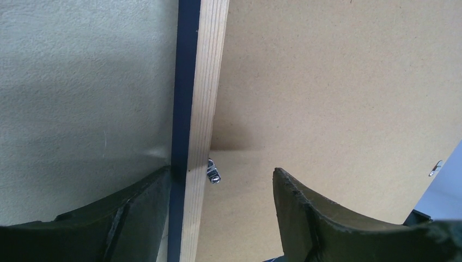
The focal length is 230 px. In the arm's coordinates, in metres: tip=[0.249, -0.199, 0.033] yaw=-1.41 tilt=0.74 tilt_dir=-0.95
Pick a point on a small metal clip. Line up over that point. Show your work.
Small metal clip: at (214, 177)
Going straight down, the gripper lands at: (210, 161)
Error right in the image ≈ 0.003 m
Error up in the image ≈ -0.015 m
Image right, in the arm's axes = (cos(yaw), sin(yaw)) = (cos(-1.41), sin(-1.41)) = (0.160, -0.987)
Image up, in the arm's axes = (-sin(yaw), cos(yaw)) = (0.987, 0.160)
Move = error right * image right + error up * image up = 0.003 * (0.160, -0.987) + (-0.015) * (0.987, 0.160) = (-0.014, -0.005) m
Target = tip + move = (0.249, -0.199) + (-0.014, -0.005) = (0.235, -0.204) m
Distance to move = sqrt((-0.014)^2 + (-0.005)^2) = 0.015 m
Lined up before moving (within 0.02 m)? 0.015 < 0.02, so yes
